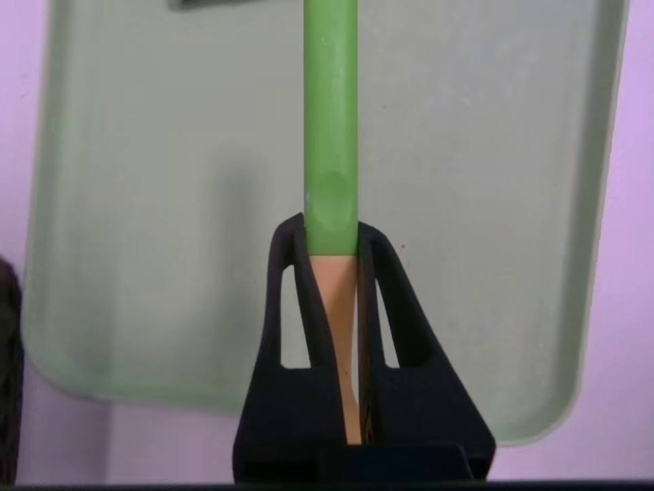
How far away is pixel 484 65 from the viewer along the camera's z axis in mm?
217

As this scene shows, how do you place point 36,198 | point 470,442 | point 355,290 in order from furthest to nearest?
point 36,198, point 355,290, point 470,442

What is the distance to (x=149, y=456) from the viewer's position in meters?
0.221

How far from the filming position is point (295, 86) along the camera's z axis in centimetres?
21.6

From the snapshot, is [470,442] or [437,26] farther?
[437,26]

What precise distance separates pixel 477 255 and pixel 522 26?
0.367 ft

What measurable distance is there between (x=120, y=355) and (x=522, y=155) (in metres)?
0.224

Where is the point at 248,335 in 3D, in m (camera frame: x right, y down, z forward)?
(-0.039, 0.045, 0.218)

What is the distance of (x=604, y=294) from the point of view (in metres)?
0.222

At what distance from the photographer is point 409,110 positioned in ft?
0.712

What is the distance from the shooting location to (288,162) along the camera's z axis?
21.7cm

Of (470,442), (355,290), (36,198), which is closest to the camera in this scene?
(470,442)

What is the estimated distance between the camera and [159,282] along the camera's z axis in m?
0.217

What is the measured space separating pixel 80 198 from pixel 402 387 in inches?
8.00

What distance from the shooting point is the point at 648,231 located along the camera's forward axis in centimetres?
22.1

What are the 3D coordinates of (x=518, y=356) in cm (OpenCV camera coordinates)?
(9.3, 5.4, 22.1)

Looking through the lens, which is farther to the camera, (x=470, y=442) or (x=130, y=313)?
(x=130, y=313)

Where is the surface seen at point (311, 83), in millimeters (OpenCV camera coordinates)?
(-4, -41, 111)

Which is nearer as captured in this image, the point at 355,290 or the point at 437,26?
the point at 355,290

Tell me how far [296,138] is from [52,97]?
0.124 metres

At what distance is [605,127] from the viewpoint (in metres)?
0.218

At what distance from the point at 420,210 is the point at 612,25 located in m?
0.125
